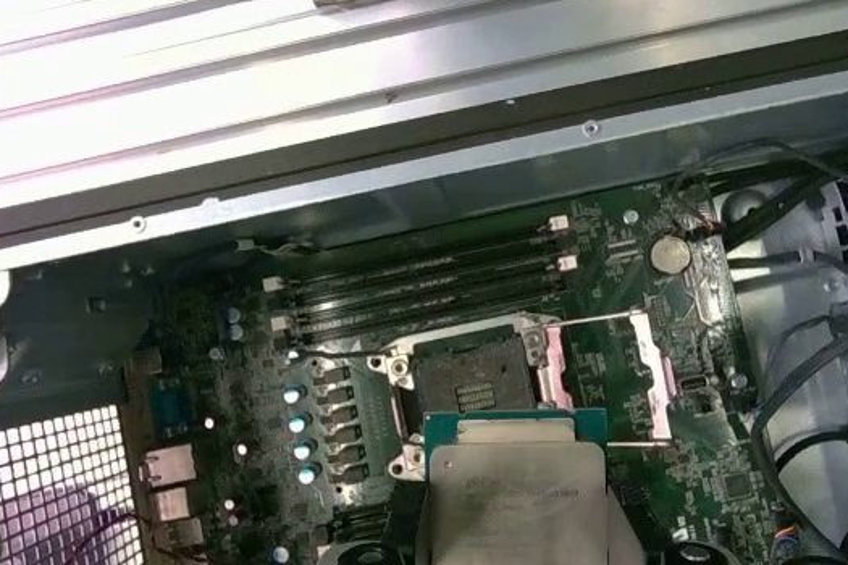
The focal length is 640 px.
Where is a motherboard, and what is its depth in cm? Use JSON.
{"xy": [307, 360], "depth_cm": 33.4}
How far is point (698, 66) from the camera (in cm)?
19.0
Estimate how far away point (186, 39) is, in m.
0.377
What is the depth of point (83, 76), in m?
0.376
